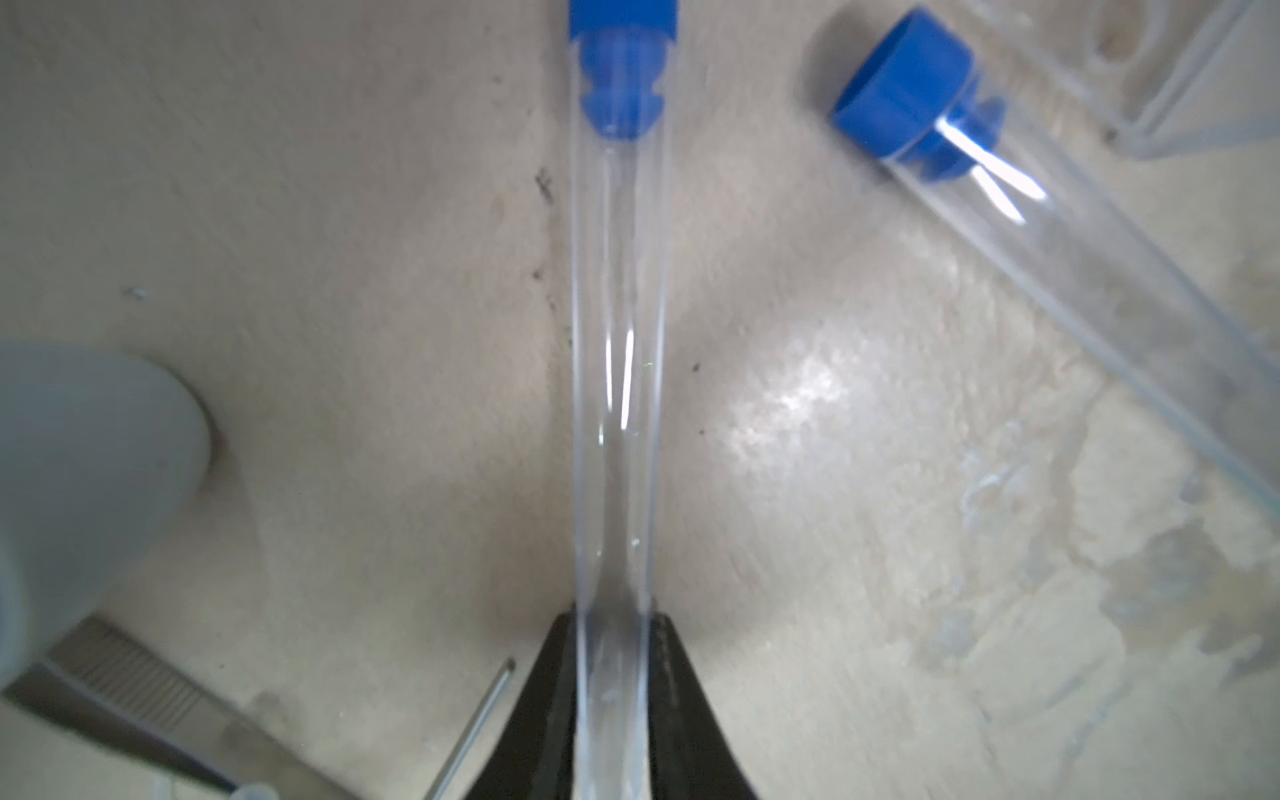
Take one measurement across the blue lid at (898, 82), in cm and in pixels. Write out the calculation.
Actual size ~ 1.3 cm
Opposite edges: (868, 58), (939, 115)
Apparent size = sqrt((939 - 868)**2 + (115 - 58)**2) = 91 px
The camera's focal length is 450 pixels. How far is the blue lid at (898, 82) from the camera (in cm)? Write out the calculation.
Distance = focal length * actual size / apparent size = 450 * 1.3 / 91 = 6.4 cm
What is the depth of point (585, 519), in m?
0.091
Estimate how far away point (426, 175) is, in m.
0.075
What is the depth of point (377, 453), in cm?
8.8
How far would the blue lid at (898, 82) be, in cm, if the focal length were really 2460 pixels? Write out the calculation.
Distance = focal length * actual size / apparent size = 2460 * 1.3 / 91 = 35.1 cm
